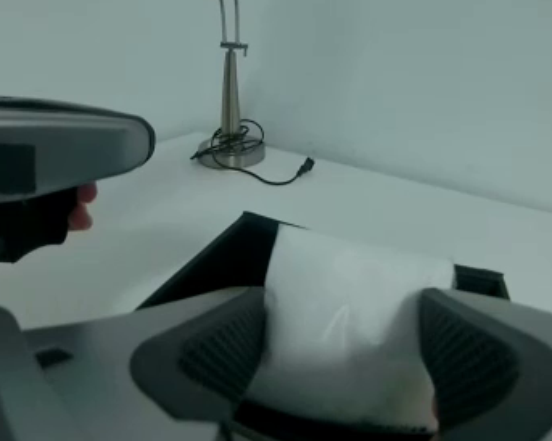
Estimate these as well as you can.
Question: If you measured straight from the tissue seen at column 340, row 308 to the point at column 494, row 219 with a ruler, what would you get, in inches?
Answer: roughly 15.8 inches

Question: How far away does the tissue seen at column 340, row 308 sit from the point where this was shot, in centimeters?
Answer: Roughly 9.4 centimeters.

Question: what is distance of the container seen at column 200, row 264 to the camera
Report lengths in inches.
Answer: About 6.5 inches from the camera.

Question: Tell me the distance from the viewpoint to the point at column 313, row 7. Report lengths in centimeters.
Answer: I'd say 39.8 centimeters.

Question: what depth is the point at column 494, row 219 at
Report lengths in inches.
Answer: It's roughly 12.2 inches from the lens.

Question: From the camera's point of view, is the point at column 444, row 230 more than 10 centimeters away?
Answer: Yes

